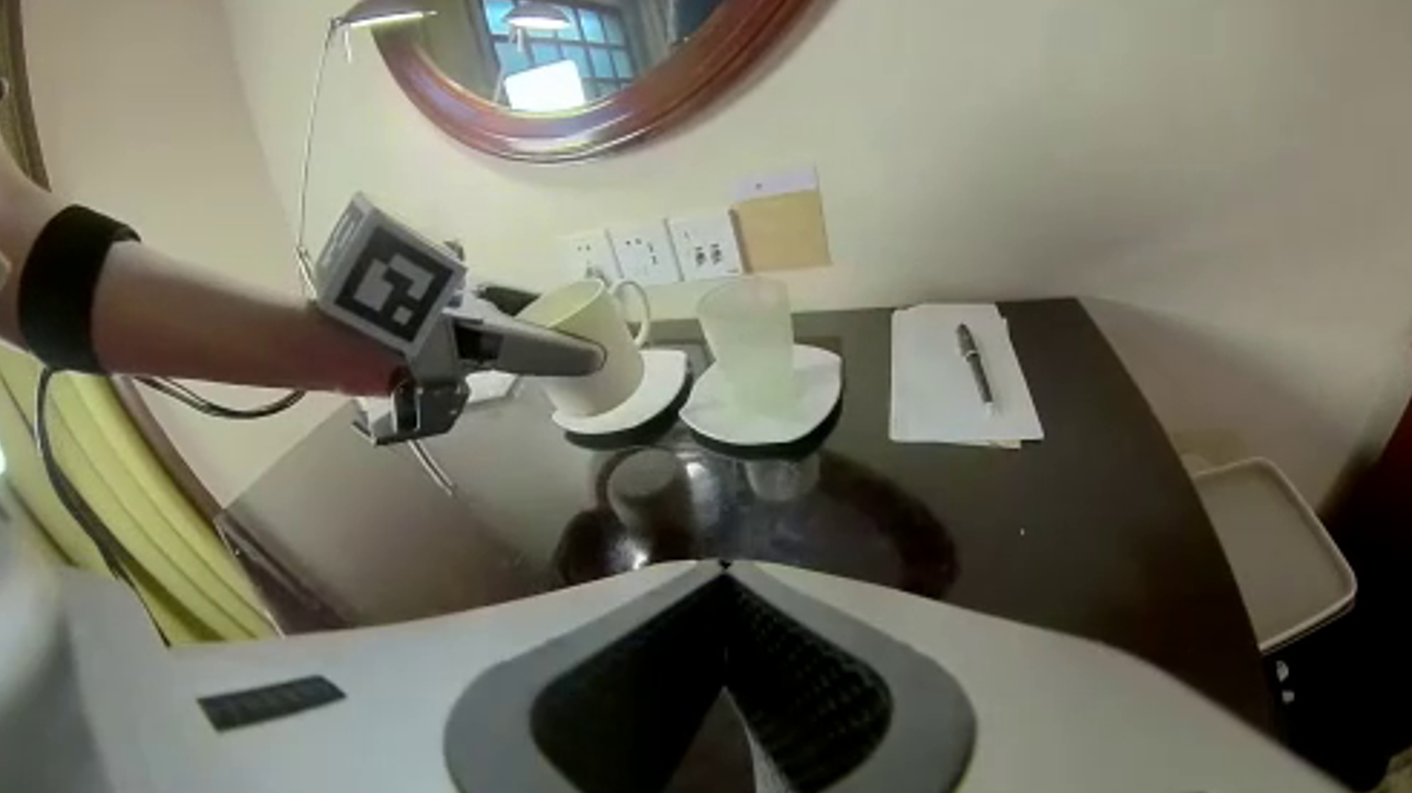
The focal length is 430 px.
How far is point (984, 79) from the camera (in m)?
0.35
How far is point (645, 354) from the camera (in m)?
0.51
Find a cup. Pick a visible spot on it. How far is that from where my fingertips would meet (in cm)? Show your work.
Where the fingertips would meet: at (697, 541), depth ≈ 10.7 cm
Cup: at (760, 331), depth ≈ 32.7 cm
Forward = object depth − fingertip depth = 32.7 − 10.7 = 22.0 cm
Right of the fingertips ≈ 3.5 cm
Down from the fingertips ≈ -5.8 cm
Distance = √(forward² + right² + down²) = √(22.0² + 3.5² + (-5.8)²) = 23.0 cm
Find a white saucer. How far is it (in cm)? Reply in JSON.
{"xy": [708, 409], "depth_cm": 39.5}
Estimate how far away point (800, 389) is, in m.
0.39
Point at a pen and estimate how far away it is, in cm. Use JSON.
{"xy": [964, 337], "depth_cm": 38.7}
